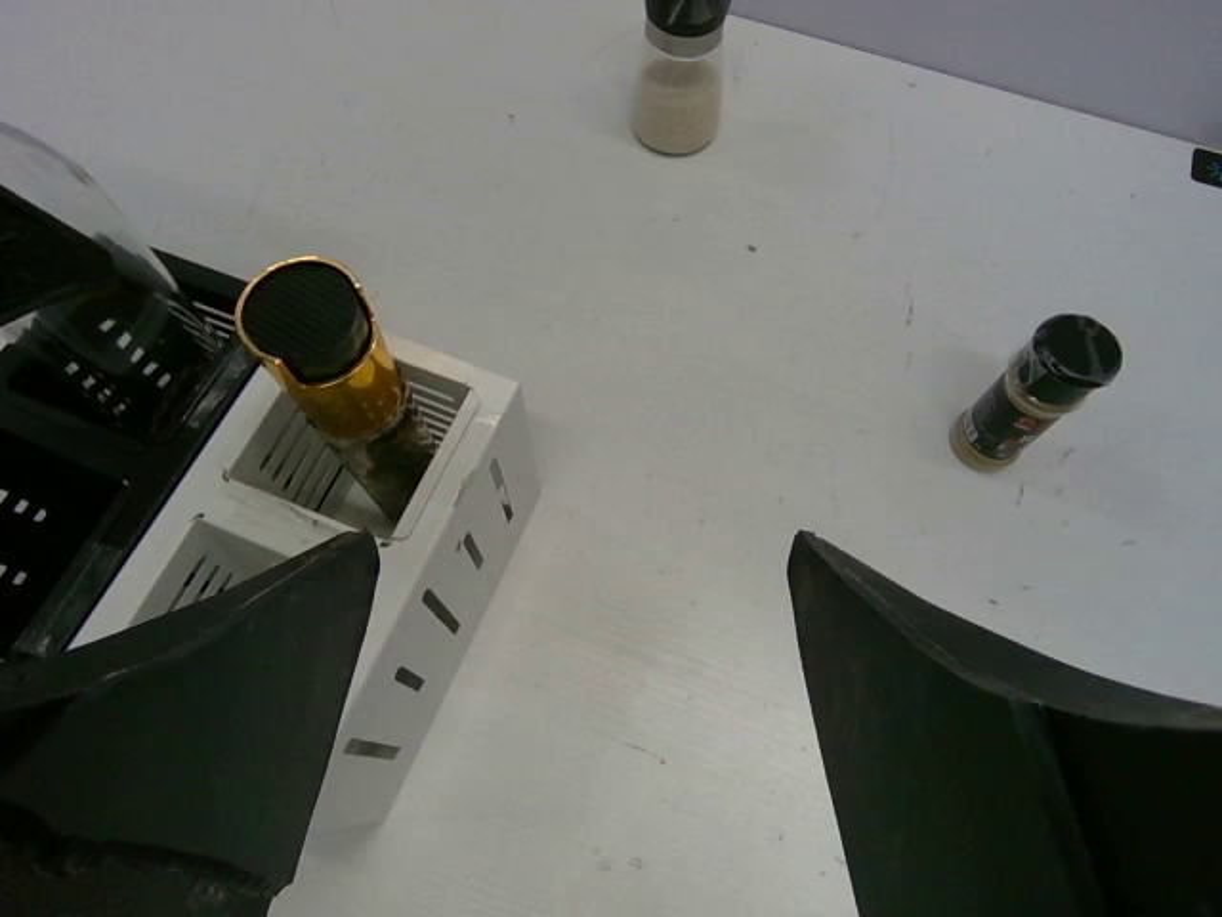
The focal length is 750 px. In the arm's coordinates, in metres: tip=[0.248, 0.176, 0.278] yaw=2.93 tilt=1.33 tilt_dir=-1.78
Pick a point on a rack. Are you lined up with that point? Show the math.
Rack: at (449, 526)
Spot straight below the gripper: (607, 721)
Gap right in the picture ≈ -0.061 m
Gap up in the picture ≈ 0.059 m
Picture right, in the arm's axes = (cos(yaw), sin(yaw)) = (cos(2.93), sin(2.93)) = (-0.978, 0.210)
Picture up, in the arm's axes = (-sin(yaw), cos(yaw)) = (-0.210, -0.978)
Move = gap right × picture right + gap up × picture up = -0.061 × (-0.978, 0.210) + 0.059 × (-0.210, -0.978) = (0.047, -0.071) m
Goal = tip + move = (0.248, 0.176) + (0.047, -0.071) = (0.295, 0.105) m
Length of the move = √(0.047² + (-0.071)²) = 0.085 m
Lined up (within 0.02 m)? 0.085 ≥ 0.02, so no
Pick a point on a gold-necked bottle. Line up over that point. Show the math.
Gold-necked bottle: at (321, 356)
Spot straight below the gripper: (607, 721)
Gap right in the picture ≈ -0.092 m
Gap up in the picture ≈ 0.091 m
Picture right, in the arm's axes = (cos(yaw), sin(yaw)) = (cos(2.93), sin(2.93)) = (-0.978, 0.210)
Picture up, in the arm's axes = (-sin(yaw), cos(yaw)) = (-0.210, -0.978)
Move = gap right × picture right + gap up × picture up = -0.092 × (-0.978, 0.210) + 0.091 × (-0.210, -0.978) = (0.071, -0.108) m
Goal = tip + move = (0.248, 0.176) + (0.071, -0.108) = (0.319, 0.068) m
Length of the move = √(0.071² + (-0.108)²) = 0.129 m
Lined up before the move (within 0.02 m)? 0.129 ≥ 0.02, so no
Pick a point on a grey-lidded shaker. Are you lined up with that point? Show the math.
Grey-lidded shaker: at (678, 86)
Spot straight below the gripper: (607, 721)
Gap right in the picture ≈ 0.045 m
Gap up in the picture ≈ 0.390 m
Picture right, in the arm's axes = (cos(yaw), sin(yaw)) = (cos(2.93), sin(2.93)) = (-0.978, 0.210)
Picture up, in the arm's axes = (-sin(yaw), cos(yaw)) = (-0.210, -0.978)
Move = gap right × picture right + gap up × picture up = 0.045 × (-0.978, 0.210) + 0.390 × (-0.210, -0.978) = (-0.126, -0.372) m
Goal = tip + move = (0.248, 0.176) + (-0.126, -0.372) = (0.122, -0.196) m
Length of the move = √((-0.126)² + (-0.372)²) = 0.393 m
Lined up (within 0.02 m)? 0.393 ≥ 0.02, so no
